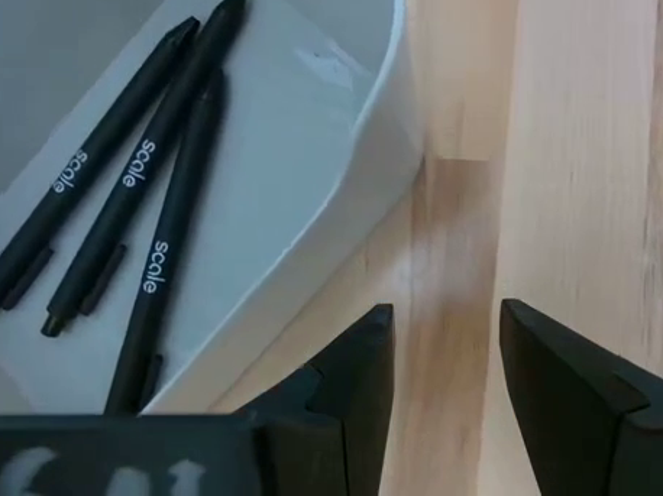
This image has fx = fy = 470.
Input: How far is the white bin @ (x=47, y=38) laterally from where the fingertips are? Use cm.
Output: Left 12.7 centimetres.
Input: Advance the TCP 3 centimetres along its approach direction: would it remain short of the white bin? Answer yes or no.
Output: Yes.
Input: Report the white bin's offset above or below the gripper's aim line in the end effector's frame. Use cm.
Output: Up 6.6 centimetres.
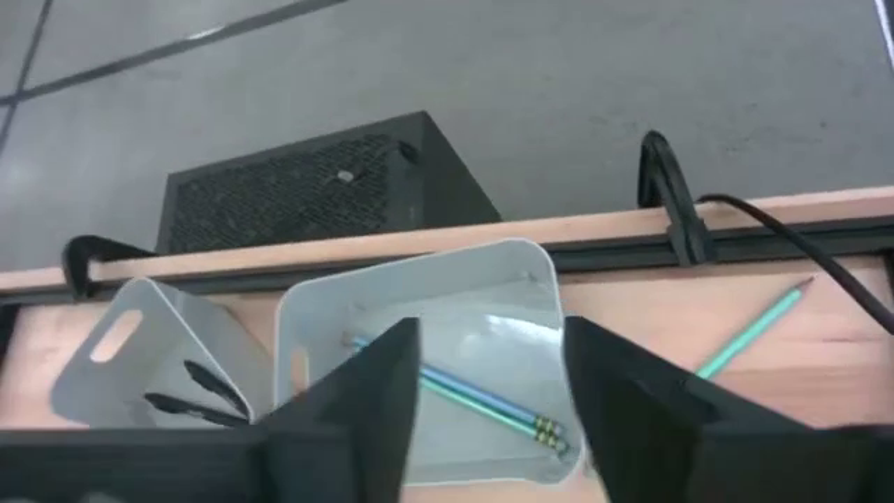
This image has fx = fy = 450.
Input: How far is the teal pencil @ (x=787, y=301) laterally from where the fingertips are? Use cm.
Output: Right 20.0 centimetres.
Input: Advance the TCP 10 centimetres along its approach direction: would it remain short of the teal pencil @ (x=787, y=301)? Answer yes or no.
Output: Yes.
